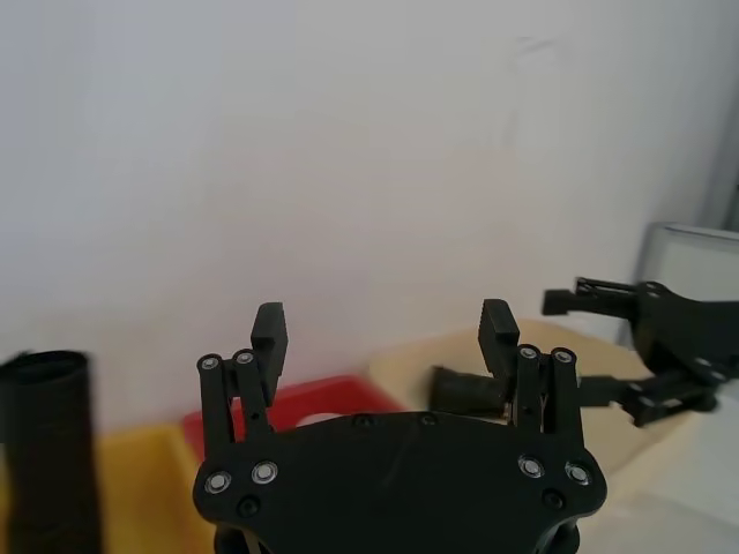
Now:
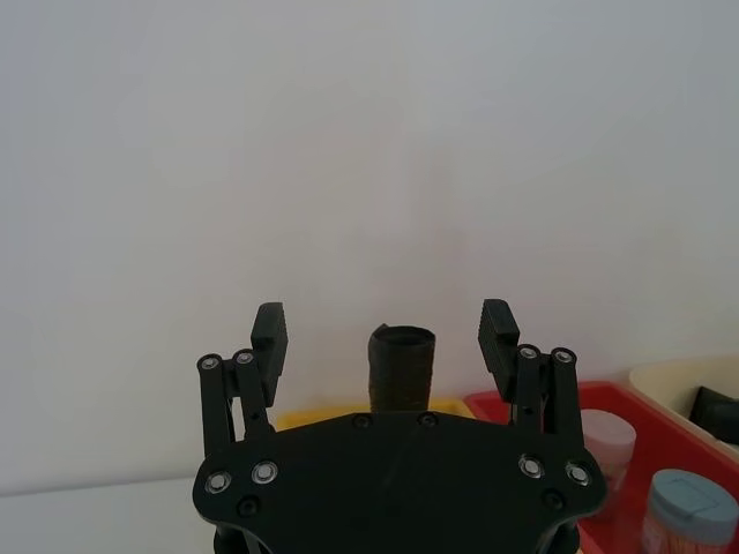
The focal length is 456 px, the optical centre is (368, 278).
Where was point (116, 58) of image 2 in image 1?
out of view
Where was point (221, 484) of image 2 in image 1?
on the gripper
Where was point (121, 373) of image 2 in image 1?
out of view
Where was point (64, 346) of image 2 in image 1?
out of view
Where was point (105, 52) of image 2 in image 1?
out of view
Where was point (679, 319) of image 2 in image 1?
[415, 305]
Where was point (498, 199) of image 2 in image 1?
[212, 178]
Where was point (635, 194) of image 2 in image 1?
[368, 181]
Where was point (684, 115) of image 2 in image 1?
[410, 106]
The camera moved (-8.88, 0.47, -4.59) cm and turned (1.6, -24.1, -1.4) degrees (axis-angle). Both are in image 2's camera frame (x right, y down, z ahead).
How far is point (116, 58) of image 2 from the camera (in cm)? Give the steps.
In image 1: out of view, so can't triangulate
Depth by eye ≈ 35.7 cm
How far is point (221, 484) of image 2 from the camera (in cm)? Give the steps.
In image 1: it moves with the camera, so can't triangulate
Depth by eye ≈ 10.5 cm
